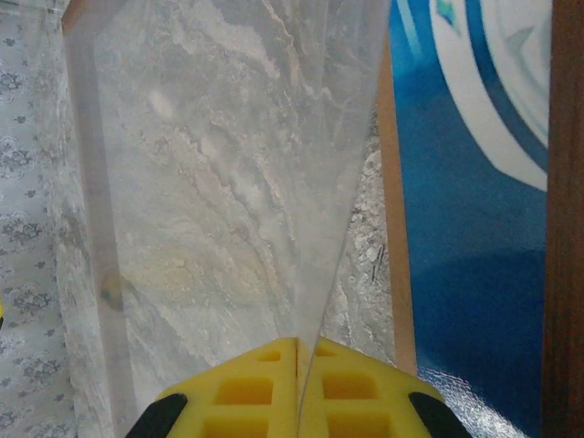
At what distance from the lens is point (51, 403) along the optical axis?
590mm

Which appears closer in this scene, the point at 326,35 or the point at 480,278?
the point at 480,278

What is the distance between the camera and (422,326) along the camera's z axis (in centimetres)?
9.4

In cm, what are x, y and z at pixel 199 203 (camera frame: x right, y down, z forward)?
(-4.7, -0.8, 17.9)

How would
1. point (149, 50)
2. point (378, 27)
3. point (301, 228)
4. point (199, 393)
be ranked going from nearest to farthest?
point (199, 393) → point (378, 27) → point (301, 228) → point (149, 50)

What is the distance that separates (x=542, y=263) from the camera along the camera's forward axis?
0.072m

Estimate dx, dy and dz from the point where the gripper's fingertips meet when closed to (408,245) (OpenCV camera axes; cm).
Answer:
(3.0, -2.8, 0.1)

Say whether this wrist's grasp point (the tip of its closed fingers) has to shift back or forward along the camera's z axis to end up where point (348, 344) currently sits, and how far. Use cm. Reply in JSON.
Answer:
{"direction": "forward", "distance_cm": 2.4}

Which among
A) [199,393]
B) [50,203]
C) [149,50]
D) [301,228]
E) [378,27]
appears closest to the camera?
[199,393]

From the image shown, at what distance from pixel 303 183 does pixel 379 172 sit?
31 millimetres

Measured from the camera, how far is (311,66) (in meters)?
0.113

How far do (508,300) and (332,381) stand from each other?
4.3 cm

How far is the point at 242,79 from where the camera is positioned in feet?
0.463

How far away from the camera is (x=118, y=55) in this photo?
0.781ft

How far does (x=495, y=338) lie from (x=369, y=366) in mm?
32

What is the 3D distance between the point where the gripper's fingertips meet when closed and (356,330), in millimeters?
28

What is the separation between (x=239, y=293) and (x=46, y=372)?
24.04 inches

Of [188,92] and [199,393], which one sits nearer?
[199,393]

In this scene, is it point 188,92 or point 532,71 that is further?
point 188,92

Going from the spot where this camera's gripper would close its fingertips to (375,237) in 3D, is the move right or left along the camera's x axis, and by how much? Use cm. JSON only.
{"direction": "right", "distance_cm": 2.3}

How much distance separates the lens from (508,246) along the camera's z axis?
0.076 meters

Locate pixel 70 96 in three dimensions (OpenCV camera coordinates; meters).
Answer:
(-0.216, -0.120, 0.343)

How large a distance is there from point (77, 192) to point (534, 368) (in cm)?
41.2

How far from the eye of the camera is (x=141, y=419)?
0.188 feet

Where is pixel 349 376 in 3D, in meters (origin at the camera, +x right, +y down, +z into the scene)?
(0.011, 0.031, 0.071)

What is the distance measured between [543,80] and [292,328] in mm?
109

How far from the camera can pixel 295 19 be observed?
11.6 cm
